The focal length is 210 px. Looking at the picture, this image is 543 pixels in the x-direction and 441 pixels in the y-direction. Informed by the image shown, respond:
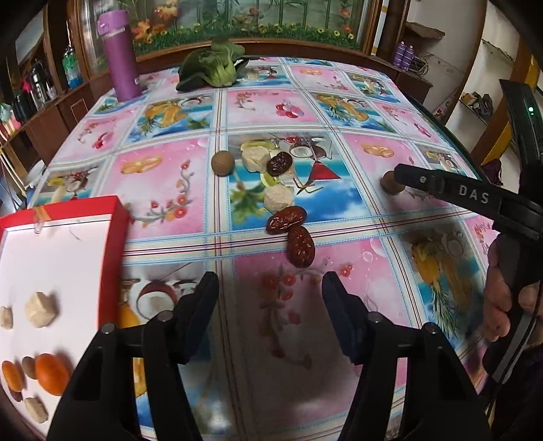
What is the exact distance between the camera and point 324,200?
18.0 cm

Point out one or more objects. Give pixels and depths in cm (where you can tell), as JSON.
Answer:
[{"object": "red box", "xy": [115, 216], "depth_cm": 12.8}, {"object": "purple bottle", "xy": [118, 57]}, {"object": "leafy green vegetable", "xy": [212, 66], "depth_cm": 26.5}, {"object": "brown round fruit", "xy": [222, 163], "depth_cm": 17.7}]

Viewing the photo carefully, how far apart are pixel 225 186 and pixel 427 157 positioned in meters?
0.30

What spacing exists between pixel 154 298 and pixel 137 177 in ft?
0.43

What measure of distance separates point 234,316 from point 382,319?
8.9 cm

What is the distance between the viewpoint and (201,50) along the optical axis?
9.17 inches

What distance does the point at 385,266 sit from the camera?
0.15 metres

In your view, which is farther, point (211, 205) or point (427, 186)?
point (211, 205)

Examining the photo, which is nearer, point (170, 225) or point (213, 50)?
point (170, 225)

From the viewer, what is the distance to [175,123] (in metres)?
0.24

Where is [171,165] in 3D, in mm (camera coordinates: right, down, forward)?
(-102, -61, 194)

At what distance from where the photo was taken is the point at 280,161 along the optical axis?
0.18 meters

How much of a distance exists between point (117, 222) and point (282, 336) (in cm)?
14.7

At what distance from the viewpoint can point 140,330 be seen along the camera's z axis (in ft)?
0.23

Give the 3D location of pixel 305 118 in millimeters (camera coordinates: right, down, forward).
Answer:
(49, -143, 257)

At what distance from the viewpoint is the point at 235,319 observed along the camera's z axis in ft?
0.40

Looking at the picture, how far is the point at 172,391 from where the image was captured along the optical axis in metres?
0.04

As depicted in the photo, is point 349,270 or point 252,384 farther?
point 349,270
